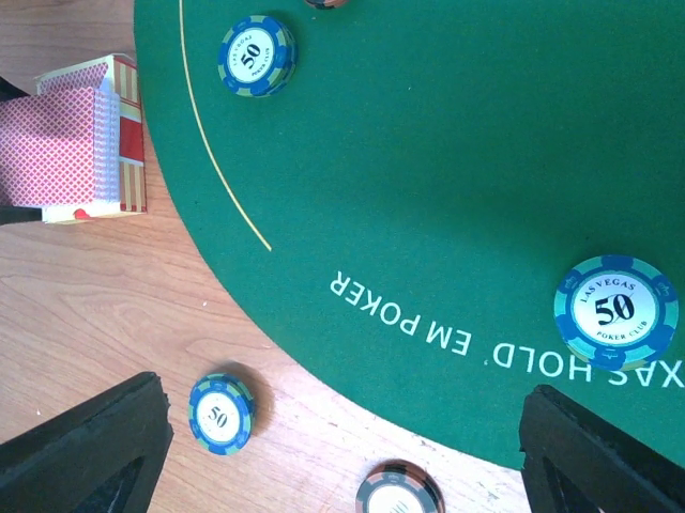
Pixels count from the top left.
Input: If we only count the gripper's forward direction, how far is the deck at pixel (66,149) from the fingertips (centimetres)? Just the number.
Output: 15.9
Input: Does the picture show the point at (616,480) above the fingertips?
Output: no
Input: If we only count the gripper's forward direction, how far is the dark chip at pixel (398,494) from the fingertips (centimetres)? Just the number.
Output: 5.5
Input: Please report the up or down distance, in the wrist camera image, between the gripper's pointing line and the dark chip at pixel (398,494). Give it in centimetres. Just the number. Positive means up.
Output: -11.1
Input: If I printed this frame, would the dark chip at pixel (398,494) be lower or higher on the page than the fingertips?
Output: lower
